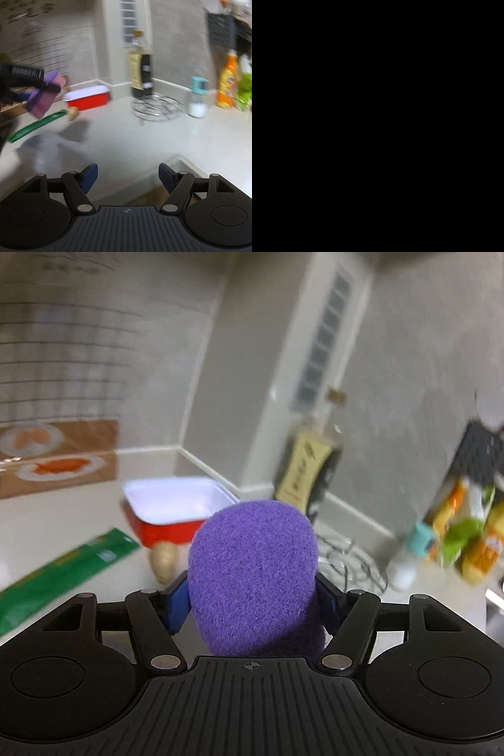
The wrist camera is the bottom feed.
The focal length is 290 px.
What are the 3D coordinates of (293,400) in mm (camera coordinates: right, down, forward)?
(70, -176, 473)

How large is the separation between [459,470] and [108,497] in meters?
0.625

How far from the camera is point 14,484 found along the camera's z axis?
0.363 m

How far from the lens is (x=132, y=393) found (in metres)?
0.466

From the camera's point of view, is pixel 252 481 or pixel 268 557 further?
pixel 252 481

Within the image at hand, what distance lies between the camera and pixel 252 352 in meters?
0.436

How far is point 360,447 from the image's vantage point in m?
0.539

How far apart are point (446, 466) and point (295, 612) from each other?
467mm

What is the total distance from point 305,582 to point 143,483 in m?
0.364

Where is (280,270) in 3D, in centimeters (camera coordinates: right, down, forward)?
(4.7, -38.9, 36.7)

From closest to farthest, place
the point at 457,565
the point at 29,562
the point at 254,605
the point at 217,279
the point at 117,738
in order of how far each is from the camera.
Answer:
1. the point at 117,738
2. the point at 254,605
3. the point at 29,562
4. the point at 217,279
5. the point at 457,565

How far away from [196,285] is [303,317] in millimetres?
218

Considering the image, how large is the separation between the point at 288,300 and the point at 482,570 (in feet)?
2.257

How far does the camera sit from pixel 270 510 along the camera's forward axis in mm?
133

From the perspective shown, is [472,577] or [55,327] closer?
[55,327]

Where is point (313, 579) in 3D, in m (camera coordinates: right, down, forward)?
(0.027, 0.032, 0.121)

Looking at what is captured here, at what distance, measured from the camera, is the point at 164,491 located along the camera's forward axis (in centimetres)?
45.0

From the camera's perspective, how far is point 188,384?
21.12 inches

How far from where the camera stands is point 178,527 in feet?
1.225

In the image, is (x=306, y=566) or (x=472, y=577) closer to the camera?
(x=306, y=566)

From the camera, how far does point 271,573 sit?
12.1 cm

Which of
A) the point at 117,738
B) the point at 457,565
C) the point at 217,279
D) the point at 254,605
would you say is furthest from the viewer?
the point at 457,565

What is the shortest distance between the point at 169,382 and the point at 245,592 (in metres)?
0.498
